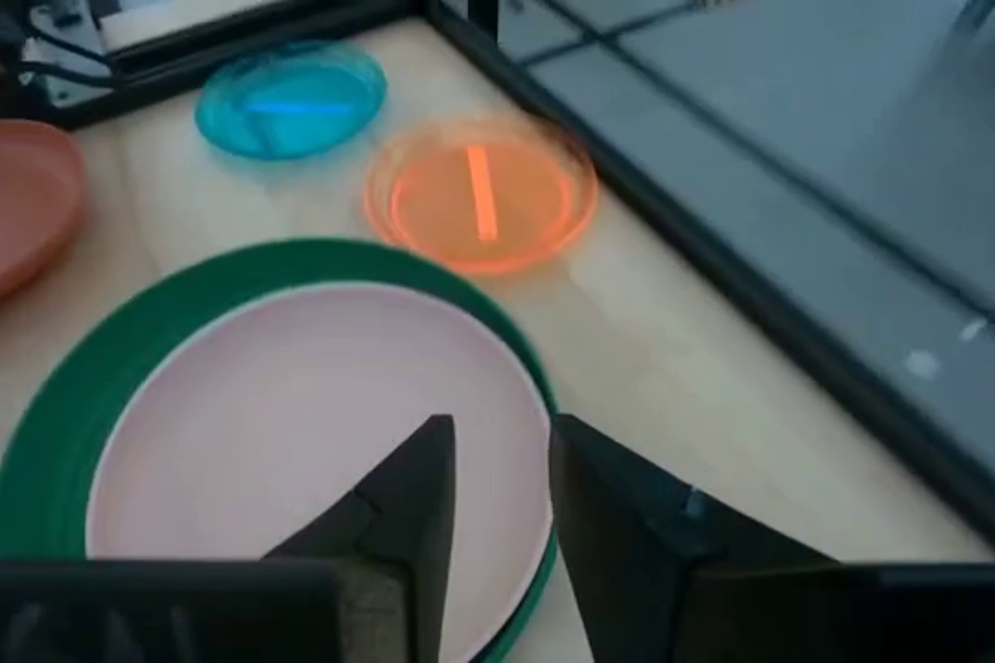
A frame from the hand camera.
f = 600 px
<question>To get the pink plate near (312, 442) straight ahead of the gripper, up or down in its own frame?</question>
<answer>Down</answer>
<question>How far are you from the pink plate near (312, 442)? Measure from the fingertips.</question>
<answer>About 19.6 centimetres</answer>
